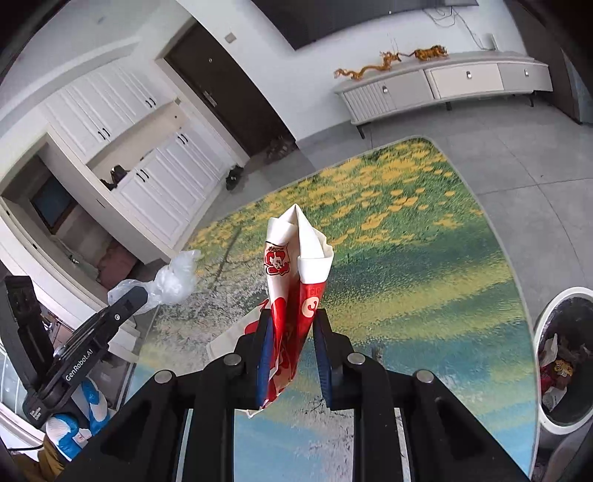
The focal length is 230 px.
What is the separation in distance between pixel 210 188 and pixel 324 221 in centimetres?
239.0

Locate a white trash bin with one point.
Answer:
(549, 423)

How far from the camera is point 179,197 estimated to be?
79.36 inches

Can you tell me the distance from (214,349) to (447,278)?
0.599 ft

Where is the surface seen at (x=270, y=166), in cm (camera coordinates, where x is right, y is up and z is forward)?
(-21.1, 86.8, 203.6)

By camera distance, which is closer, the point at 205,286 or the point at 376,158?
the point at 376,158

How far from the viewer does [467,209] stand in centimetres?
17.5

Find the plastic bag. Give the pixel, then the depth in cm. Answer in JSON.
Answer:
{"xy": [174, 282], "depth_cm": 17.2}

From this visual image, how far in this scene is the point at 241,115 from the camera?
2260mm

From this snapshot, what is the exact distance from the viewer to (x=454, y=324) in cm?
13.1

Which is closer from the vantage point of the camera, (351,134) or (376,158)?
(376,158)

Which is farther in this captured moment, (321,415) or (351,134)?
(351,134)

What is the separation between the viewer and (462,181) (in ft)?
0.643

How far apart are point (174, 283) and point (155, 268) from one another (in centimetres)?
251.2

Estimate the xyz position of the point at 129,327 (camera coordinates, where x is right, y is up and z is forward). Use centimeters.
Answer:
(-132.6, -56.0, 145.2)

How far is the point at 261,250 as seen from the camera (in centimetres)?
33.7

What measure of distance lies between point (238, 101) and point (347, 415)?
2.825 m

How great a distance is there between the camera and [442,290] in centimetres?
15.3

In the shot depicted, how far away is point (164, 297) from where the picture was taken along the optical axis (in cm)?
17.6
